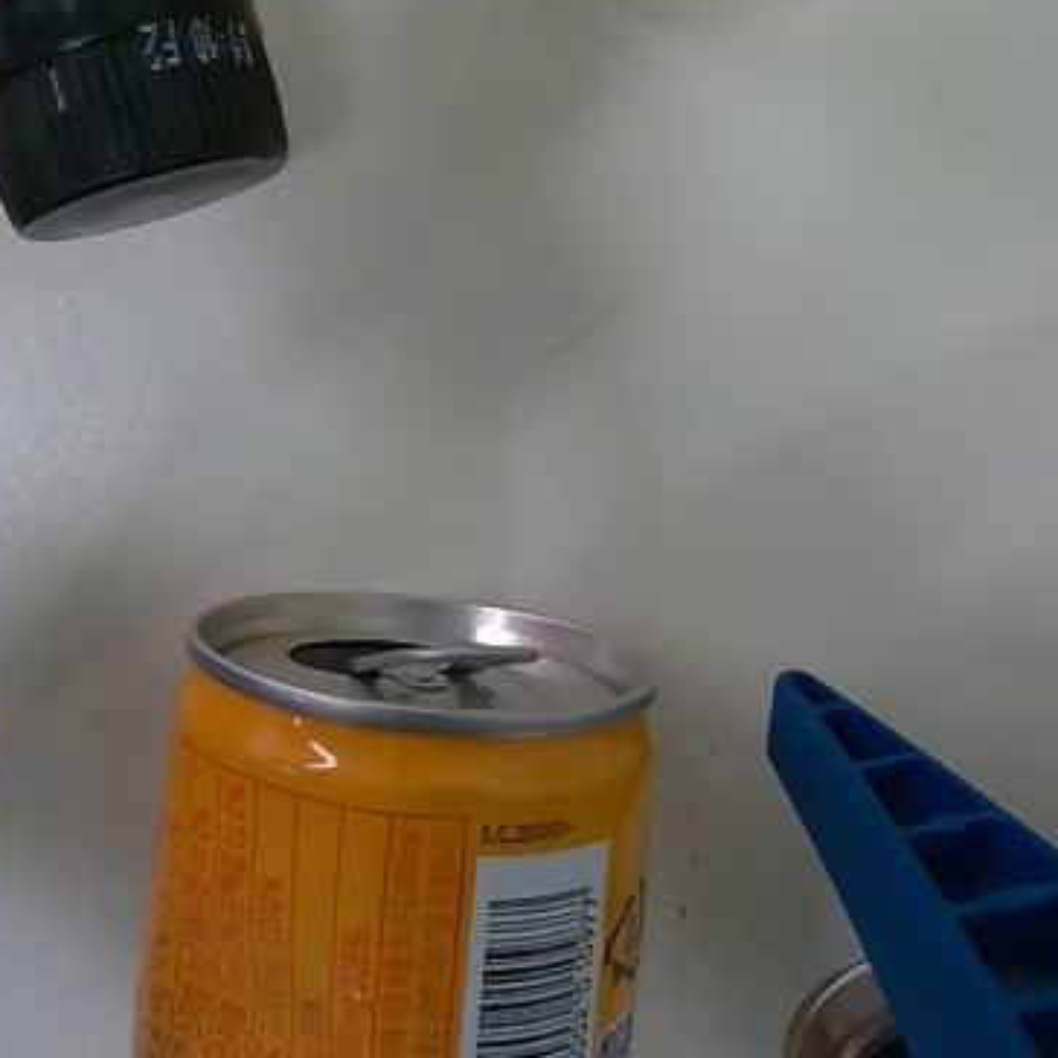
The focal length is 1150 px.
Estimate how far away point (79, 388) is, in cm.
15.0
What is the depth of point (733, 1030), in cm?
15.9
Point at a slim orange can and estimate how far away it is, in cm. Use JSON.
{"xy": [402, 963], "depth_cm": 10.2}
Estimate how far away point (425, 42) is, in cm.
15.4
